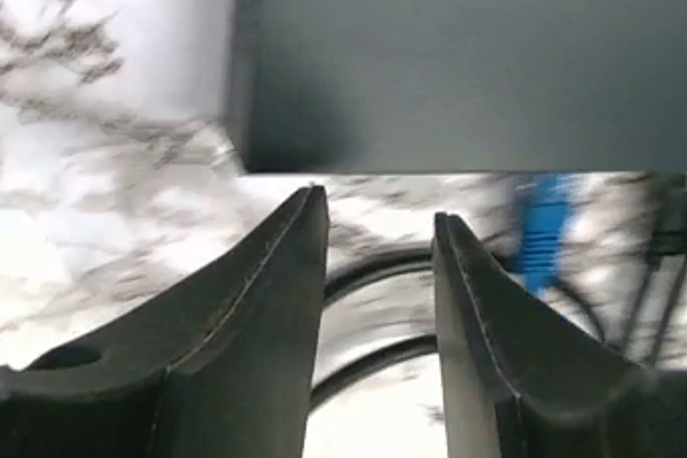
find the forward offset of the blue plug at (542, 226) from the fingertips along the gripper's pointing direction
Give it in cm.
3.4 cm.

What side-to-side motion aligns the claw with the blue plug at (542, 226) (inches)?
1.7 in right.

